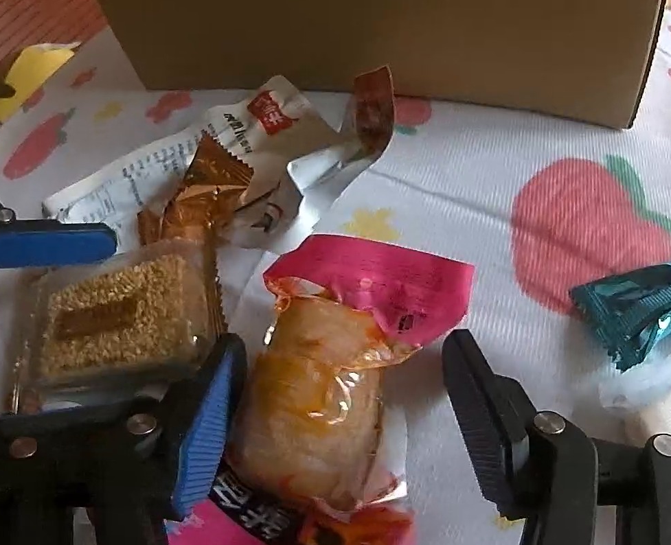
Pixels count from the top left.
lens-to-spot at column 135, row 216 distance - 7 inches
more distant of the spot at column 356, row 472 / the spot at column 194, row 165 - The spot at column 194, row 165
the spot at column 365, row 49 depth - 7 inches
